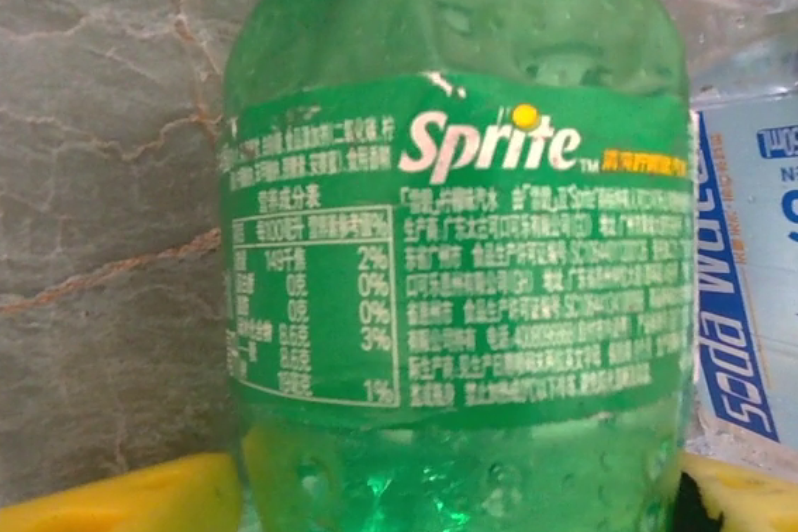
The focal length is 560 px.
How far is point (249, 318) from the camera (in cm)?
7.1
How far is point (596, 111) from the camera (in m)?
0.063
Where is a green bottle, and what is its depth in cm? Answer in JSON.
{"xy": [458, 182], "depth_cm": 6.0}
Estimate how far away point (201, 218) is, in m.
0.090
